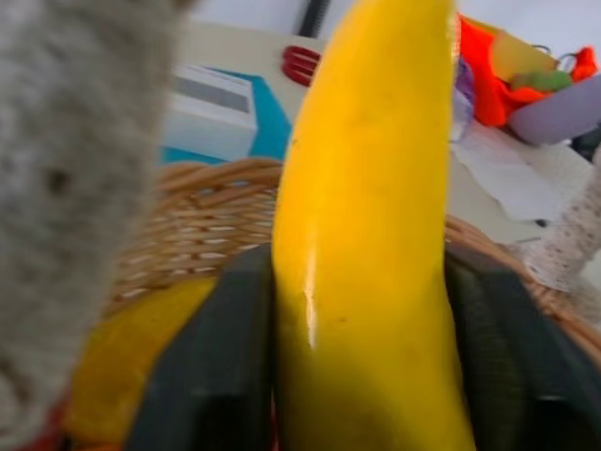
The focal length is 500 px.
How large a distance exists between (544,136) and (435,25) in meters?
0.582

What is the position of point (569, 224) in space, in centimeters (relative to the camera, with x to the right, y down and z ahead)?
(9.5, 0.0, 17.2)

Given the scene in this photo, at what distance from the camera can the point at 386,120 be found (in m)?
0.088

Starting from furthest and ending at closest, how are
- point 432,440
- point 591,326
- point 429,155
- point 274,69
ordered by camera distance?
1. point 274,69
2. point 591,326
3. point 429,155
4. point 432,440

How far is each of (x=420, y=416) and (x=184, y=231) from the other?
0.125 m

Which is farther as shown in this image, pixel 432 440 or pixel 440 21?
pixel 440 21

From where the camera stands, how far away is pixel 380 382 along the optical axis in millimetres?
68

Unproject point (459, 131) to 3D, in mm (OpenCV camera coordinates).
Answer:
(172, -102, 532)

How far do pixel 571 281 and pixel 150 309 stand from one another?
0.147 m

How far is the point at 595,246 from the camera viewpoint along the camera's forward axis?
16.7 cm

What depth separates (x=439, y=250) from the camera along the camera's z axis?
0.082 m

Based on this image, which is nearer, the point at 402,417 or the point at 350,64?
the point at 402,417

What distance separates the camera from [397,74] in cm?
9.3

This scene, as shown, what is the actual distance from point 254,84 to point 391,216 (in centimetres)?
40.6

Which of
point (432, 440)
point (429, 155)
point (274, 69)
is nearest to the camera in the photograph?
point (432, 440)

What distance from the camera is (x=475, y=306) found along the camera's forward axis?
74mm

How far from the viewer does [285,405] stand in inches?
2.92

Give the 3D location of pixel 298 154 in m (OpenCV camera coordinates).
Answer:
(0.000, -0.013, 0.092)

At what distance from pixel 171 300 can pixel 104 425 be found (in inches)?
1.72

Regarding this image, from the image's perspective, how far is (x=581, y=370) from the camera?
63 millimetres

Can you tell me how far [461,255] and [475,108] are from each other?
584 mm

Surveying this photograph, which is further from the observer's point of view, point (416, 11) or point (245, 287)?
point (416, 11)

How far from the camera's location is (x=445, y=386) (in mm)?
70
